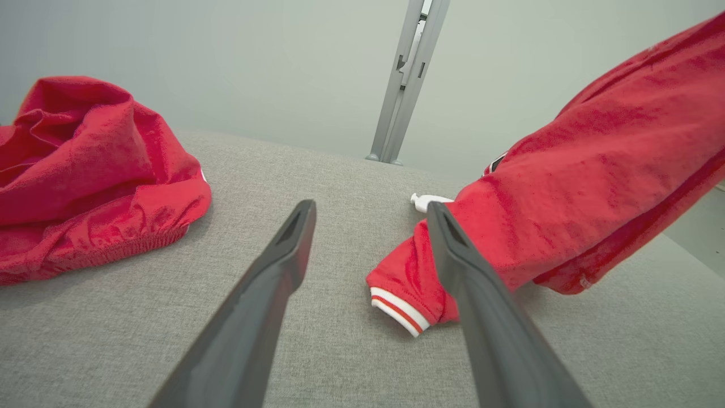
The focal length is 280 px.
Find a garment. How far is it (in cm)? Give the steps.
Position in the image: (106, 191)
Edges: (105, 83), (105, 262)
Apparent size = 262 - 83 = 179 px
Physical size ~ 12.6 cm
Depth = focal length * physical size / apparent size = 280 * 12.6 / 179 = 19.7 cm
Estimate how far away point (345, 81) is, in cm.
67.6
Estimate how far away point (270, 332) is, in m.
0.065
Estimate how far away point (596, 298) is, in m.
0.287
